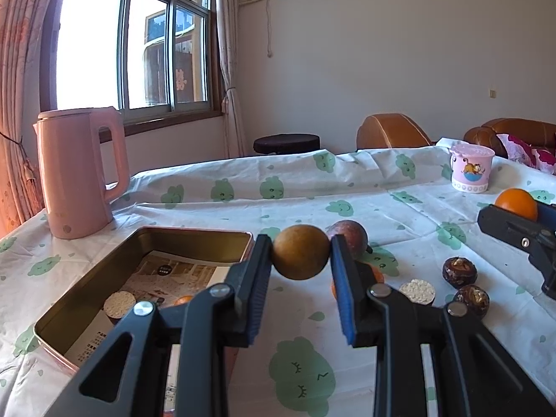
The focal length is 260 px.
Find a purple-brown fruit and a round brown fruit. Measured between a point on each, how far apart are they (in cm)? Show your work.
Purple-brown fruit: pixel (459, 271), depth ≈ 20.4 cm
Round brown fruit: pixel (299, 256), depth ≈ 10.5 cm
Gap in the image plane ≈ 16.8 cm
Depth gap = 20.4 − 10.5 = 9.9 cm
Total distance = √(gap in the image plane² + depth gap²) = √(16.8² + 9.9²) = 19.5 cm
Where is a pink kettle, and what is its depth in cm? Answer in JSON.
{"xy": [89, 207], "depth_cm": 32.4}
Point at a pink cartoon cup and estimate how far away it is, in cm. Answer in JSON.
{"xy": [471, 161], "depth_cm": 41.9}
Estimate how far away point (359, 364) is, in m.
0.144
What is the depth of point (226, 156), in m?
2.438
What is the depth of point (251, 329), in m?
0.068
